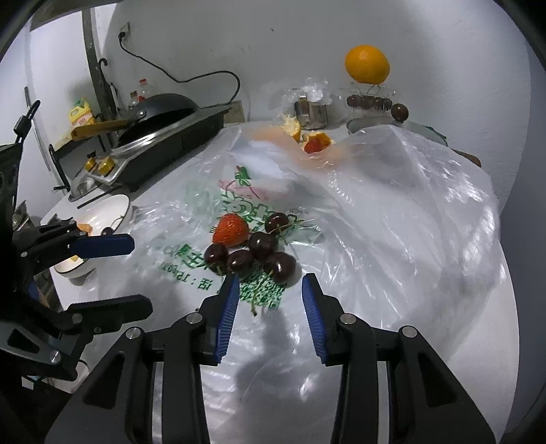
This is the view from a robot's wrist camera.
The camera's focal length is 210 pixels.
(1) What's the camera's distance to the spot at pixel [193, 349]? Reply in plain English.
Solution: The spot at pixel [193, 349] sits about 63 millimetres away.
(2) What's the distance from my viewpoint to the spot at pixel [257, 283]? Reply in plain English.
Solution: About 186 millimetres from the camera.
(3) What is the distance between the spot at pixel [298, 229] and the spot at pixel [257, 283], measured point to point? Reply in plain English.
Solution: They're about 69 millimetres apart.
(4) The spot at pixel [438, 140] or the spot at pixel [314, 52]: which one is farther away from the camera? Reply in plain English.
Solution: The spot at pixel [314, 52] is the farther one.
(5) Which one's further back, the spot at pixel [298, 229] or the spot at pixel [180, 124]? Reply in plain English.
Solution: Farther: the spot at pixel [180, 124]
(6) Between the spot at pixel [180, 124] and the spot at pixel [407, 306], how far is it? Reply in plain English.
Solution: Best guess: 523 millimetres.
